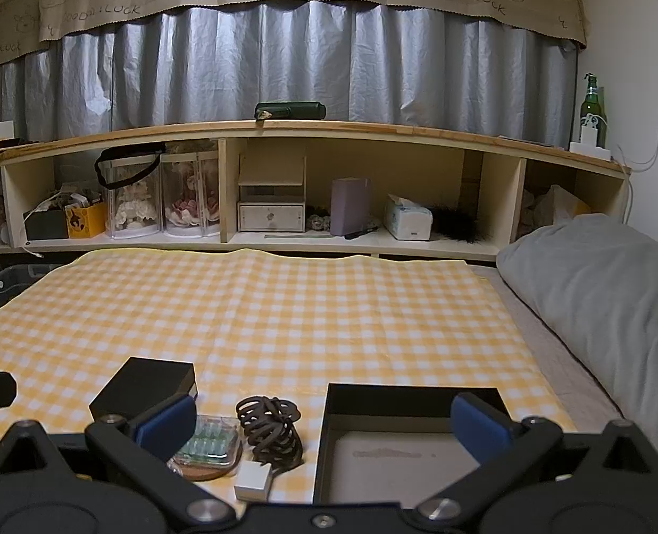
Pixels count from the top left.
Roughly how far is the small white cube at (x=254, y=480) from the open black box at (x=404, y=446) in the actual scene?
0.177 metres
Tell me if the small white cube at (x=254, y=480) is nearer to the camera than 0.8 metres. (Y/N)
Y
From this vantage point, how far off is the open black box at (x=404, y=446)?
0.417 metres
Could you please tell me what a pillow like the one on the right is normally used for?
It is normally used to support the head while resting or sleeping.
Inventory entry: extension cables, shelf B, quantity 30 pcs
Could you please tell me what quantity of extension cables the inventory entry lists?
30 pcs
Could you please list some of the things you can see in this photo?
There is a yellow-and-white checked cloth, an open black box, a coiled dark cable, a grey pillow, a wooden shelf, a green bottle and silvery curtains.
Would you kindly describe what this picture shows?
It shows a gripper's view of a bed-like surface with a checked cloth and a few small items on it, in front of a low wooden shelf and a curtain.
